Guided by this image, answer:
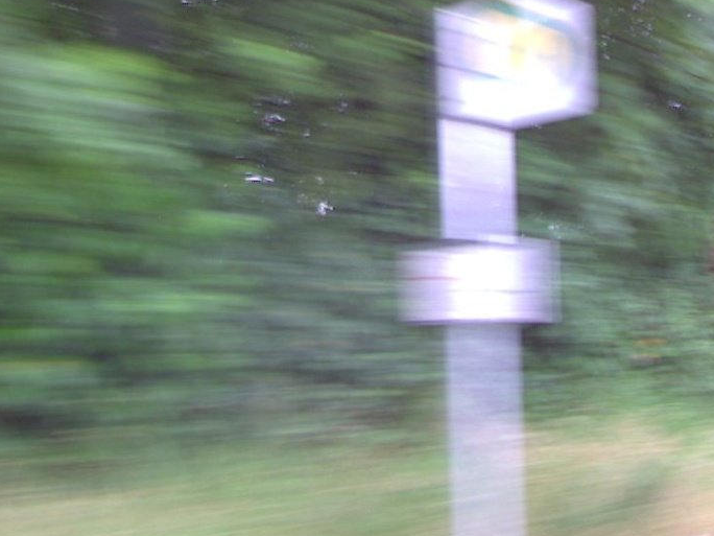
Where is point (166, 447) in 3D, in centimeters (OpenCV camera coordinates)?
(-106, 97, 570)

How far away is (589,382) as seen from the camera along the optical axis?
9.05 m

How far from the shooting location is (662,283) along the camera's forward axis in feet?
34.2

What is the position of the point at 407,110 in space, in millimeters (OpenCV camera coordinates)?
(291, -893, 6170)

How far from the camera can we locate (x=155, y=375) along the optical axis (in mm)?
5339

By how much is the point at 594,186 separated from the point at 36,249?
4.00 m

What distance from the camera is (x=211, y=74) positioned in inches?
204

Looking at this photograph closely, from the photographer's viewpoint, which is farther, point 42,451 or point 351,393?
point 351,393

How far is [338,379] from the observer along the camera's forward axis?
6.69 m

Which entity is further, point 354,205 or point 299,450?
point 354,205

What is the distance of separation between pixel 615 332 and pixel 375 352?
335 cm

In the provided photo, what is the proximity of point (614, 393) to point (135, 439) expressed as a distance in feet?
16.4

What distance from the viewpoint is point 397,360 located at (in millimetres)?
7007

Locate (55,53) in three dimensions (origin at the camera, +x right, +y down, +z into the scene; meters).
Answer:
(-1.27, -0.87, 4.35)

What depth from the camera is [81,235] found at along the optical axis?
5145 mm

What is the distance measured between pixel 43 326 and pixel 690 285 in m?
7.99

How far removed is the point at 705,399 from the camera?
9664mm

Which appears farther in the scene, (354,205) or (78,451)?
(354,205)

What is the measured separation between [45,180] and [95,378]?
1.08 metres

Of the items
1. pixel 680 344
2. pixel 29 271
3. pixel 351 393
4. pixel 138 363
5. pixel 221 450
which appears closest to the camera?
pixel 29 271

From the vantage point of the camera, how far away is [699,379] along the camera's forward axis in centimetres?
962

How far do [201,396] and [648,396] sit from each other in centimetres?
434

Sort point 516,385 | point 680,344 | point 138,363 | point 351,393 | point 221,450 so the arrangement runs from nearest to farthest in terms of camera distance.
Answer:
point 138,363 < point 221,450 < point 351,393 < point 516,385 < point 680,344
